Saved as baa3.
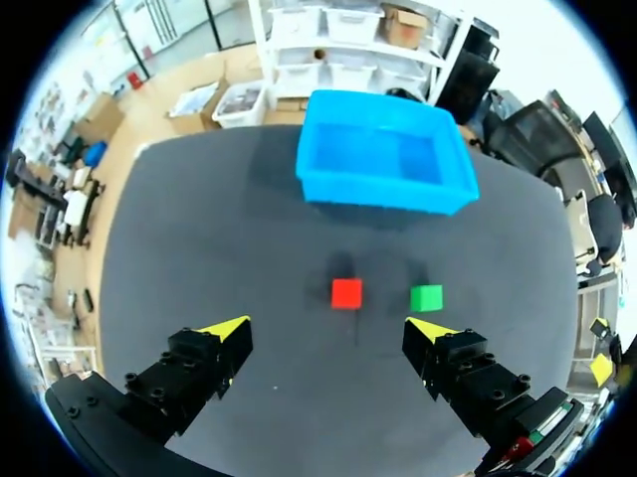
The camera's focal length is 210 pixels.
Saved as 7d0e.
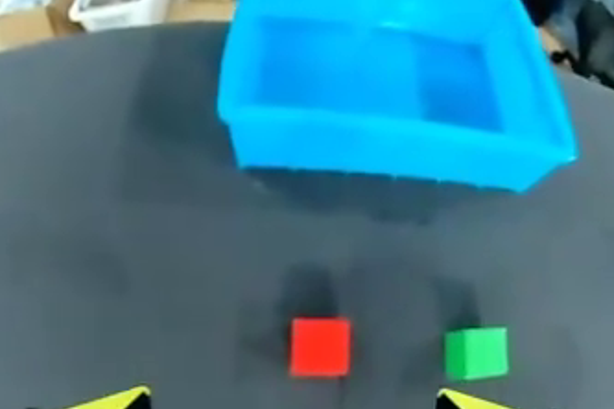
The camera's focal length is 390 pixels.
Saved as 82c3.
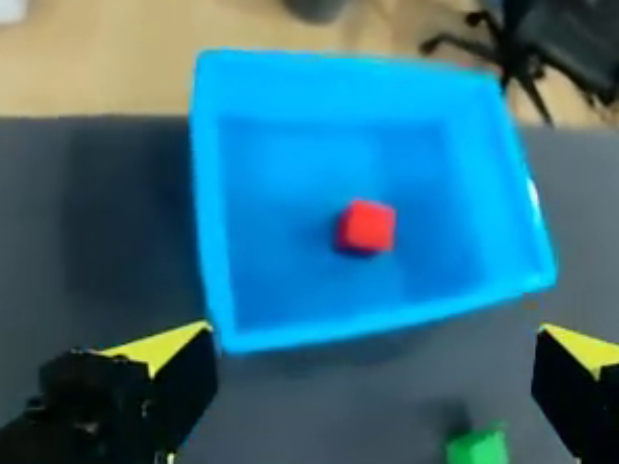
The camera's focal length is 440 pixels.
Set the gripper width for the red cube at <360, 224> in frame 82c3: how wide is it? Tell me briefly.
3.7 centimeters, roughly.
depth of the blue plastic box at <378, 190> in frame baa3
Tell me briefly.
Depth: 23.4 centimeters.
